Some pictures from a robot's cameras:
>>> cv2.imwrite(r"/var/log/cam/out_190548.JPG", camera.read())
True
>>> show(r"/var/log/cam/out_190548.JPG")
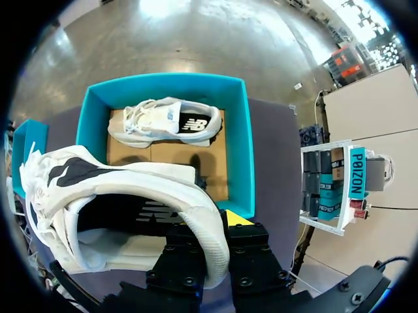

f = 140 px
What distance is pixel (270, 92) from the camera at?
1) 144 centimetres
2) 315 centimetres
1
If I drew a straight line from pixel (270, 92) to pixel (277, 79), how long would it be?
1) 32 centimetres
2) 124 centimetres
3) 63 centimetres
1
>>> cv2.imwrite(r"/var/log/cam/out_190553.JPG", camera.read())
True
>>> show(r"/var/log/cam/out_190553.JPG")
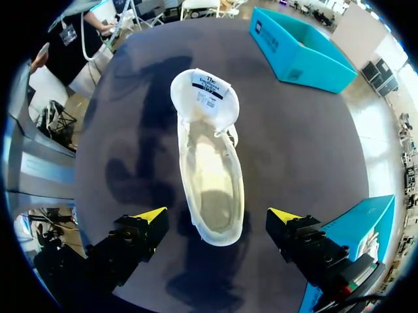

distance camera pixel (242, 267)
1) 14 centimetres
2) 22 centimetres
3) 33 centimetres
2
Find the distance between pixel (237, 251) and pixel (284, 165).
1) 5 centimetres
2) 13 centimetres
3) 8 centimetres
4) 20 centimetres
4
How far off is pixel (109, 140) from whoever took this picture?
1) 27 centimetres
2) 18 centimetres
1
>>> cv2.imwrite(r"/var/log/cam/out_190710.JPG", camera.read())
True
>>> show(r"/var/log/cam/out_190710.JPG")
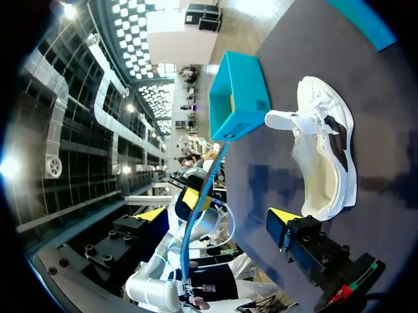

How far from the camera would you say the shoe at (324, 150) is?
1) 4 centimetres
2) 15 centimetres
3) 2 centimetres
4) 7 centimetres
2
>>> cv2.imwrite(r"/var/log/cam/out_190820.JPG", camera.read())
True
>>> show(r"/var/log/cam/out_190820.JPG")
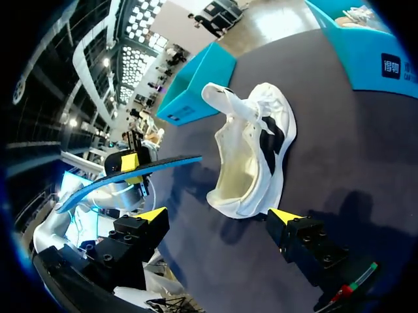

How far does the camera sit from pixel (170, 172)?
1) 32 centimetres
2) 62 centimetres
2
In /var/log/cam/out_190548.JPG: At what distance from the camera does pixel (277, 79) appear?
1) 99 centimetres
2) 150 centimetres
2
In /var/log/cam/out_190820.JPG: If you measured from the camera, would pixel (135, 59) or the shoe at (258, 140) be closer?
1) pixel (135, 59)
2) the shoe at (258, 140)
2
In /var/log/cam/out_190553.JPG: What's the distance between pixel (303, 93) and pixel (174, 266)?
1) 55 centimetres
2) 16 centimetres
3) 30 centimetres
1
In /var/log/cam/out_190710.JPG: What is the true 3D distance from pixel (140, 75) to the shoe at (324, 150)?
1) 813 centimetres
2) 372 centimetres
1
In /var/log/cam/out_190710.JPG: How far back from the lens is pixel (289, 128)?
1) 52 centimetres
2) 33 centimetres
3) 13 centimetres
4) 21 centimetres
4
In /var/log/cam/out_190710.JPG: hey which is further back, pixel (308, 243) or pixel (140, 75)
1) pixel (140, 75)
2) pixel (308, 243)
1
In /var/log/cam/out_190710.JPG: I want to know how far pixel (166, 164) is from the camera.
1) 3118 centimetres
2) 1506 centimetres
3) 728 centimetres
3
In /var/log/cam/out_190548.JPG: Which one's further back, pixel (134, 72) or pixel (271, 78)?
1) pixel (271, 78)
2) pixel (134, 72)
1
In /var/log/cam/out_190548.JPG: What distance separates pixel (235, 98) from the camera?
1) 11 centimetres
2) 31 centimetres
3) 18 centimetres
2
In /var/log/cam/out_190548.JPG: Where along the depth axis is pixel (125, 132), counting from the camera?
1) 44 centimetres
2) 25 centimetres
2
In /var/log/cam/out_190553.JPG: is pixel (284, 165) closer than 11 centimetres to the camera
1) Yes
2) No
2
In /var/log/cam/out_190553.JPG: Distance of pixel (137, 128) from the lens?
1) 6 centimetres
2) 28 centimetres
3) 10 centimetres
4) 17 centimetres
2
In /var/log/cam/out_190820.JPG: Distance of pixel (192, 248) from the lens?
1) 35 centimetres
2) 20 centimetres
1
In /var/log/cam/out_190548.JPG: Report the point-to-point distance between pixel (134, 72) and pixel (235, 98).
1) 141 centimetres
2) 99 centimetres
1
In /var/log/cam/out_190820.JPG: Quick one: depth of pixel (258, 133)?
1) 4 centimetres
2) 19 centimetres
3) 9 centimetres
2
